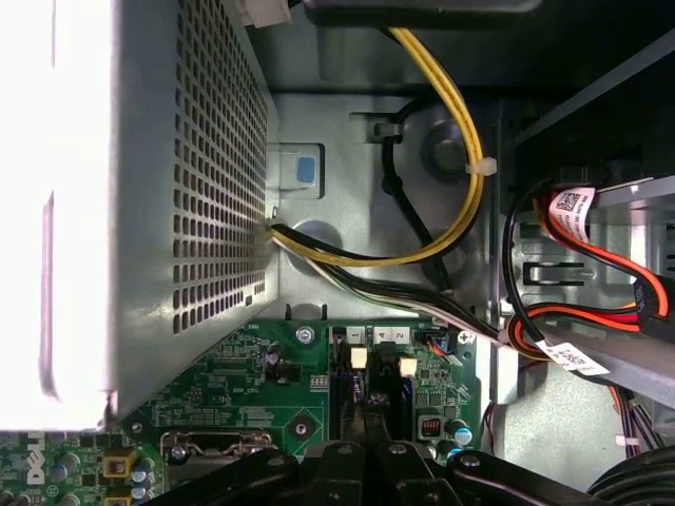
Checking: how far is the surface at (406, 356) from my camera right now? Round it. 0.18 m
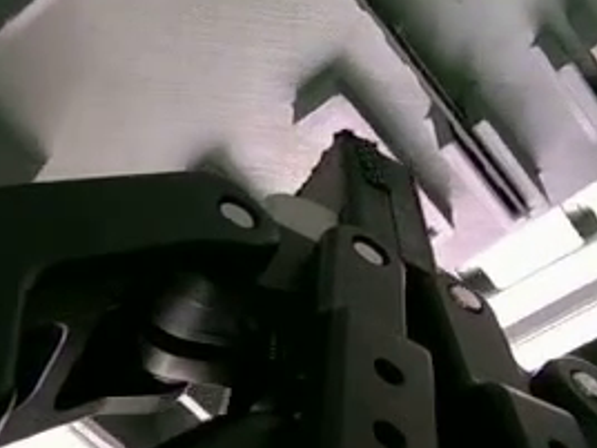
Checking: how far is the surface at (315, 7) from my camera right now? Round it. 0.24 m
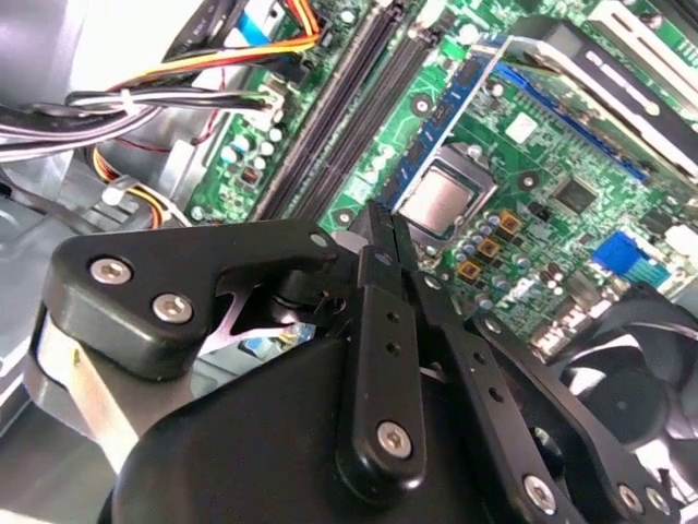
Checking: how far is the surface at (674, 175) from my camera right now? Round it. 0.17 m
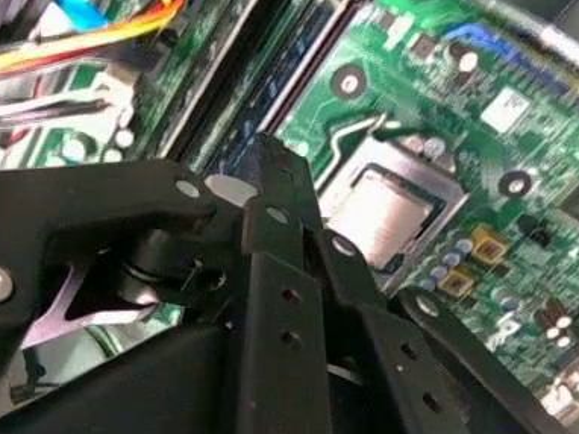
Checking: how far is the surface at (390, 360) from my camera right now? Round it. 0.09 m
